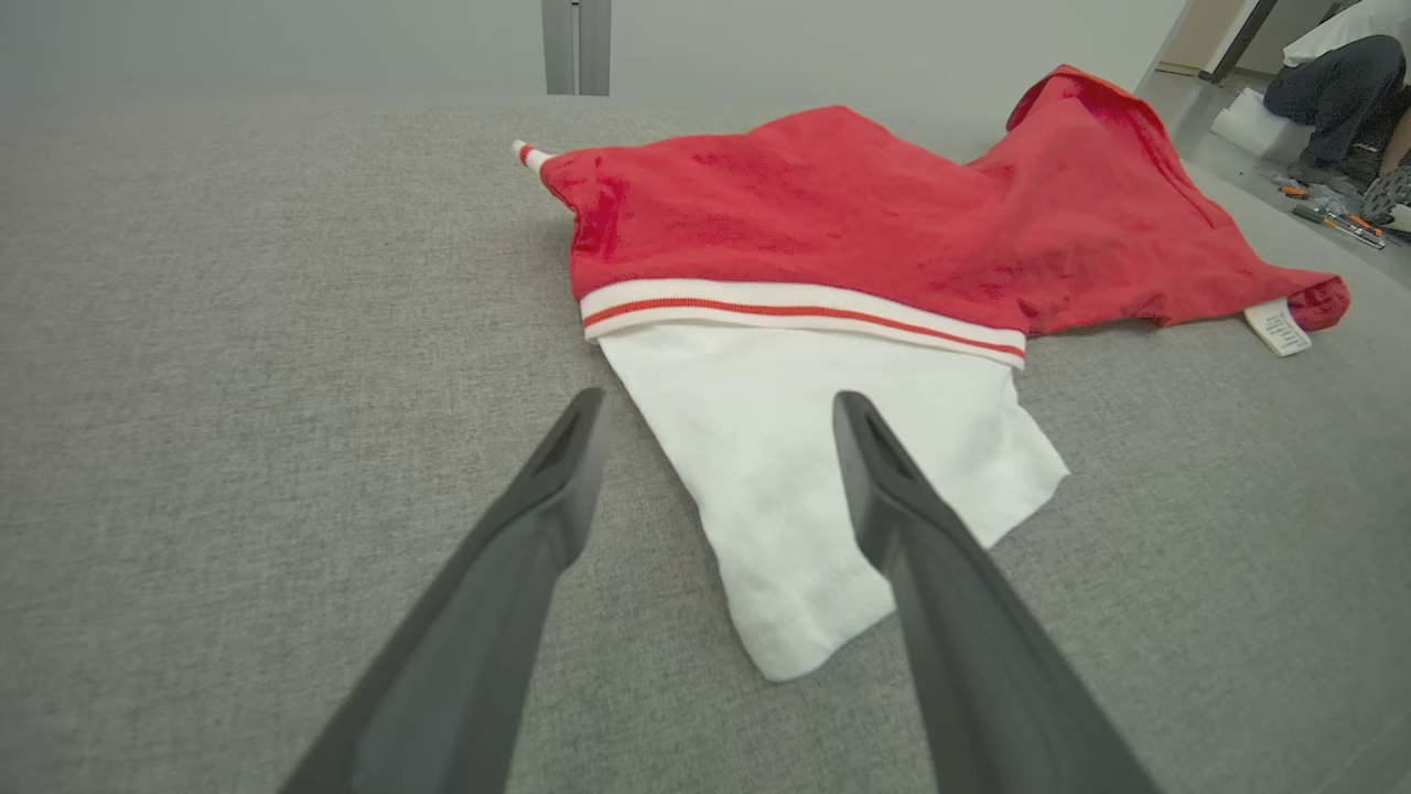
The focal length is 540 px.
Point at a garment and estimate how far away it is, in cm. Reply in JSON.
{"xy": [810, 263], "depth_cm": 19.2}
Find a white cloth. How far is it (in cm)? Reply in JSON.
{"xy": [732, 384], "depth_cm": 16.1}
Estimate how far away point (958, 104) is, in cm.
84.9
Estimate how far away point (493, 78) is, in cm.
61.4
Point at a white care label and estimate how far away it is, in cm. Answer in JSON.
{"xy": [1271, 321], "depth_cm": 27.0}
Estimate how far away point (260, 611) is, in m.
0.119
